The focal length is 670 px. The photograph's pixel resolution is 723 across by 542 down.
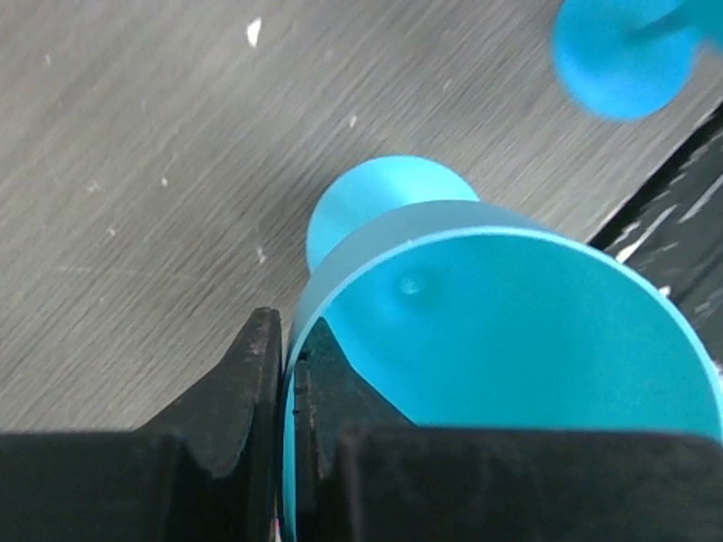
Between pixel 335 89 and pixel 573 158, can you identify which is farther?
pixel 573 158

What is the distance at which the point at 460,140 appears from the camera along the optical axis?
33.3 centimetres

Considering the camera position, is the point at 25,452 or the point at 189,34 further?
the point at 189,34

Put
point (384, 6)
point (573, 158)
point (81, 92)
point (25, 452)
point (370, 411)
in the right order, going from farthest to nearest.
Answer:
1. point (573, 158)
2. point (384, 6)
3. point (81, 92)
4. point (370, 411)
5. point (25, 452)

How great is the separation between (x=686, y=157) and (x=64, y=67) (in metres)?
0.312

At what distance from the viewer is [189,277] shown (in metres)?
0.317

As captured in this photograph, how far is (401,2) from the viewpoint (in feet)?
1.054

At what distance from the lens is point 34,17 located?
29.2cm

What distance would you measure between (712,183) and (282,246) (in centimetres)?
22.2

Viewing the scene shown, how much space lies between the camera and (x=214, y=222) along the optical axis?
0.317 meters

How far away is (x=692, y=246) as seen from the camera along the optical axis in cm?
35.7

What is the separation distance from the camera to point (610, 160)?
347mm

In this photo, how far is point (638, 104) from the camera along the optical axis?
13.54 inches

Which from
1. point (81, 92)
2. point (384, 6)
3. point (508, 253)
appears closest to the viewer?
point (508, 253)

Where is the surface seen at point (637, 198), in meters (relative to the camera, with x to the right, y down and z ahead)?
(0.139, -0.037, 0.354)

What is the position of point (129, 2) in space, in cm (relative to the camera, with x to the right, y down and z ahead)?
(-10.9, -12.6, 29.9)

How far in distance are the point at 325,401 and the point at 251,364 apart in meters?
0.019

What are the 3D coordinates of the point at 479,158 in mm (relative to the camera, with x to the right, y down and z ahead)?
(57, -56, 336)

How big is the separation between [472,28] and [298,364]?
26.5 cm

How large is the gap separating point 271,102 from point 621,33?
0.578 feet

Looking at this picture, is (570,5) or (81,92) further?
(570,5)

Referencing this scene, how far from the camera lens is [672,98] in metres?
0.348
